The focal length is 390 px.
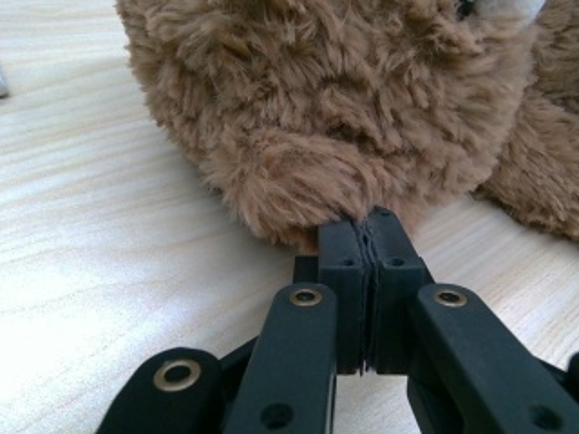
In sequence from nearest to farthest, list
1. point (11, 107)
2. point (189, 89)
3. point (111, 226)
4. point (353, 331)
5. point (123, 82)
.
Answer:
point (353, 331) < point (189, 89) < point (111, 226) < point (11, 107) < point (123, 82)

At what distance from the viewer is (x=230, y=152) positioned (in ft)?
0.327

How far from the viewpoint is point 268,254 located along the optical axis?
0.462ft

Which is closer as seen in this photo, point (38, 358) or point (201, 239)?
point (38, 358)

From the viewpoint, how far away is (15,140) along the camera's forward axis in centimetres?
15.3

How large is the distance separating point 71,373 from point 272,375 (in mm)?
76

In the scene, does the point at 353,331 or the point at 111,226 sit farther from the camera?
the point at 111,226

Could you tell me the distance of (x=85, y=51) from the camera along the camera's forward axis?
199 mm

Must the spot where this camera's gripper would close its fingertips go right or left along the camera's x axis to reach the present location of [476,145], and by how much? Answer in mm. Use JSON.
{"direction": "right", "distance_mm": 33}

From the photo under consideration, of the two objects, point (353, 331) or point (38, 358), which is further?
point (38, 358)

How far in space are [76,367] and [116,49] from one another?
163mm

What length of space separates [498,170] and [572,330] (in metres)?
0.073

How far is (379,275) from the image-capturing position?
0.076m

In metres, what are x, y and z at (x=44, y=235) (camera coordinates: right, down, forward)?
(-0.077, 0.006, 0.129)

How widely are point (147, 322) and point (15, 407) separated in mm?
34

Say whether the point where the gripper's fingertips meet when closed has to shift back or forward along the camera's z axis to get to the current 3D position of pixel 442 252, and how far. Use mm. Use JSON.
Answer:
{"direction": "forward", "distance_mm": 45}

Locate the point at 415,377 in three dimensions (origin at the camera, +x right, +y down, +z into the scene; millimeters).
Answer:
(24, 30, 73)

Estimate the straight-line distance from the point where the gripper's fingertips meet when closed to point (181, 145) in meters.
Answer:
0.057

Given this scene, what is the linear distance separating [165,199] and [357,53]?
0.297 ft

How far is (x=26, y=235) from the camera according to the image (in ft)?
0.421

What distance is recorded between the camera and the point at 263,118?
3.80 inches

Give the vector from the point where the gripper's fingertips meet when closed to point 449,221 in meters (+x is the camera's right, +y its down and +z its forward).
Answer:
(0.053, -0.004, 0.059)

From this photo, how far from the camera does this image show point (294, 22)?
86 millimetres

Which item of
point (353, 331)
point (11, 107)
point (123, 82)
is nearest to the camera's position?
point (353, 331)

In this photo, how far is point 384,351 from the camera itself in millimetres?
78

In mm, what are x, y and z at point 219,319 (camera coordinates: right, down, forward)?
(-21, 31, 122)
